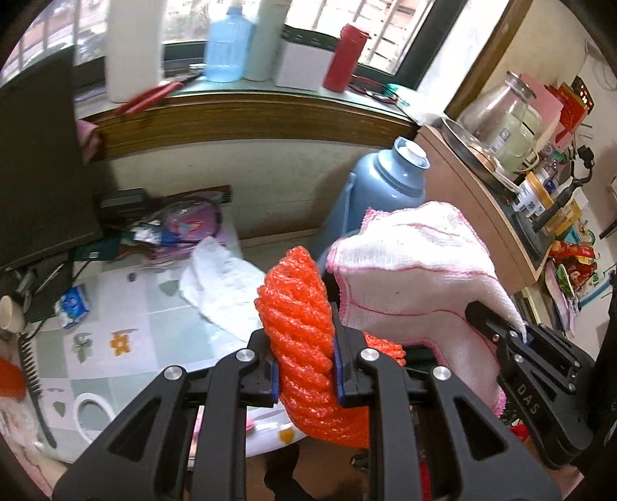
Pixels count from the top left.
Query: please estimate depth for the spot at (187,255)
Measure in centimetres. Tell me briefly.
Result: The z-distance from the camera to the spot at (187,255) is 39.8 centimetres.
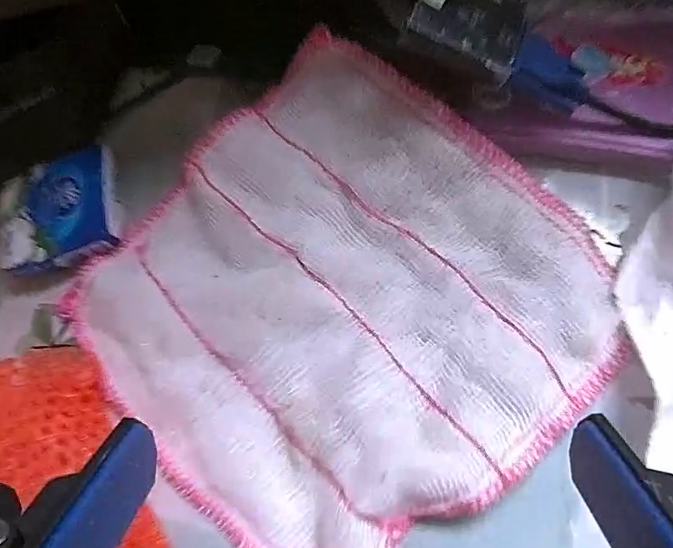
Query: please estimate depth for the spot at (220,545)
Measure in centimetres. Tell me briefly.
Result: The z-distance from the camera to the spot at (220,545) is 19.0 centimetres.
